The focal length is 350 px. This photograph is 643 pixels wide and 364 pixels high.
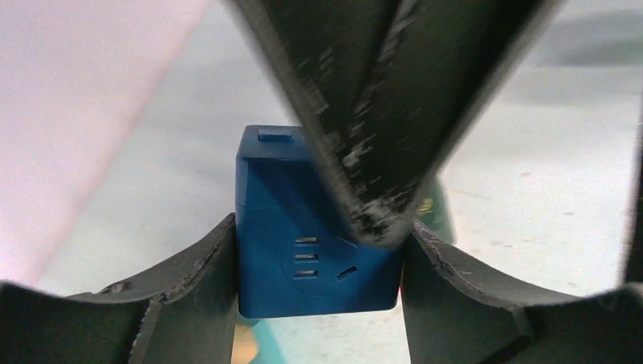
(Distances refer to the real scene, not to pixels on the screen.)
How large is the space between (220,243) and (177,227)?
398 millimetres

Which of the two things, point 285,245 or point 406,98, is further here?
point 285,245

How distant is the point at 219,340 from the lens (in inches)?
3.97

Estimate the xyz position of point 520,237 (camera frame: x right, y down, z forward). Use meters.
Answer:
(0.160, 0.044, 0.273)

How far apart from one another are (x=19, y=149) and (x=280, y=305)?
0.600 meters

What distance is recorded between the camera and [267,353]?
1.012 feet

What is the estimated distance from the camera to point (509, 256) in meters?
0.271

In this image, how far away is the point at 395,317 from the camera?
292mm

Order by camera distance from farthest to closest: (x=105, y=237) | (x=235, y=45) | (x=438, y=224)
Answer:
(x=235, y=45), (x=105, y=237), (x=438, y=224)

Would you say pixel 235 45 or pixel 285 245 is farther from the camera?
pixel 235 45

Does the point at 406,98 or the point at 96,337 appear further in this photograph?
the point at 406,98

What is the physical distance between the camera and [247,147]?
0.369 ft

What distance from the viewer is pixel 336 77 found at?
0.070m

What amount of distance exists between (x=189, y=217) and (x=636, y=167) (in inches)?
18.44

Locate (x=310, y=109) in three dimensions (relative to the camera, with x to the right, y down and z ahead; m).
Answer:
(-0.002, -0.015, 0.072)

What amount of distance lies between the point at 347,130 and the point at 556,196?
271mm

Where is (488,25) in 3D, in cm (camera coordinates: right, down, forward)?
(3.2, -3.0, 6.5)

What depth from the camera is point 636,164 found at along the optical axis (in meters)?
0.257

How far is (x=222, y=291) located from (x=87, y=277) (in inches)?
20.72

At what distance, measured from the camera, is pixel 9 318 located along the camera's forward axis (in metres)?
0.040

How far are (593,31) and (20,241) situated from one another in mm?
792

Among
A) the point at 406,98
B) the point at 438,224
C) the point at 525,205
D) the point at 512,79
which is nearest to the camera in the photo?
the point at 406,98

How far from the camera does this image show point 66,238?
585 millimetres
